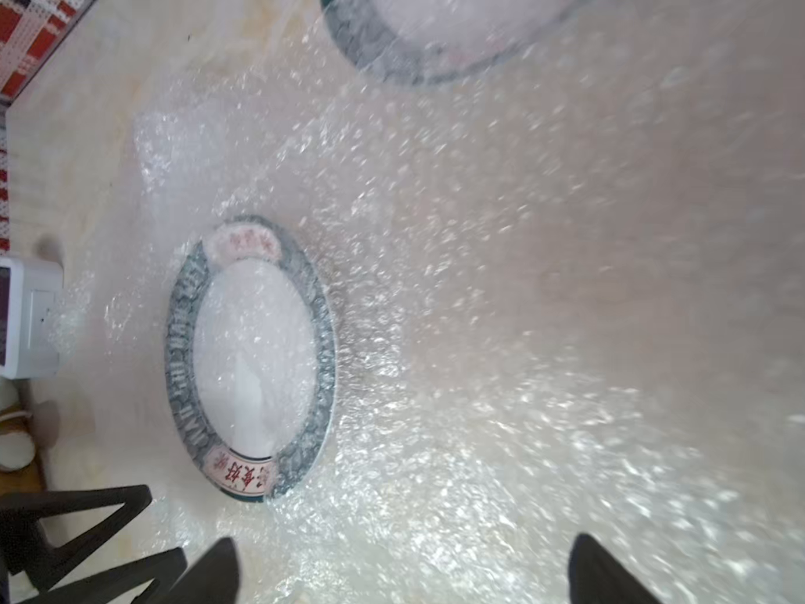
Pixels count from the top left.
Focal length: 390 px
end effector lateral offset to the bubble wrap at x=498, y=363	5.4 centimetres to the right
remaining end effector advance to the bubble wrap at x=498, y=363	11.7 centimetres
